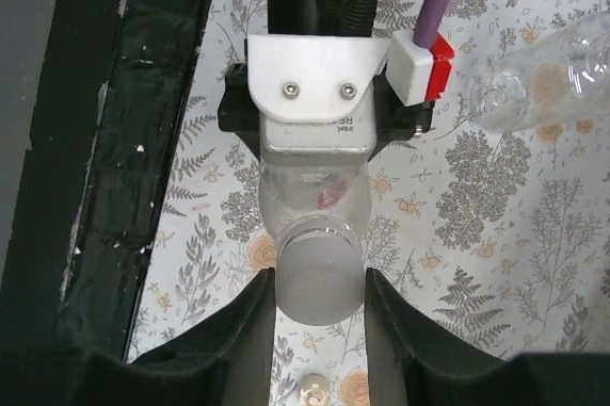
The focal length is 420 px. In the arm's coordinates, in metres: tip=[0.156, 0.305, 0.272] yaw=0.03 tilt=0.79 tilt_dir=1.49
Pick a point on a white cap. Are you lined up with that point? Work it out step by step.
White cap: at (319, 265)
Spot straight below the gripper: (321, 279)
Offset right in the picture ≈ -0.001 m
Offset up in the picture ≈ 0.006 m
Picture right, in the arm's axes = (cos(yaw), sin(yaw)) = (cos(0.03), sin(0.03)) = (1.000, 0.030)
Picture up, in the arm's axes = (-sin(yaw), cos(yaw)) = (-0.030, 1.000)
Move = offset right * picture right + offset up * picture up = -0.001 * (1.000, 0.030) + 0.006 * (-0.030, 1.000) = (-0.001, 0.006) m
Target = tip + move = (0.156, 0.305) + (-0.001, 0.006) = (0.155, 0.311) m
Distance to move = sqrt((-0.001)^2 + 0.006^2) = 0.006 m
Lined up (within 0.02 m)? 0.006 < 0.02, so yes
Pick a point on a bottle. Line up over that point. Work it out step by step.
Bottle: at (587, 70)
Spot straight below the gripper: (321, 279)
Offset right in the picture ≈ 0.185 m
Offset up in the picture ≈ 0.109 m
Picture right, in the arm's axes = (cos(yaw), sin(yaw)) = (cos(0.03), sin(0.03)) = (1.000, 0.030)
Picture up, in the arm's axes = (-sin(yaw), cos(yaw)) = (-0.030, 1.000)
Move = offset right * picture right + offset up * picture up = 0.185 * (1.000, 0.030) + 0.109 * (-0.030, 1.000) = (0.182, 0.115) m
Target = tip + move = (0.156, 0.305) + (0.182, 0.115) = (0.338, 0.420) m
Distance to move = sqrt(0.182^2 + 0.115^2) = 0.215 m
Lined up before the move (within 0.02 m)? 0.215 >= 0.02, so no
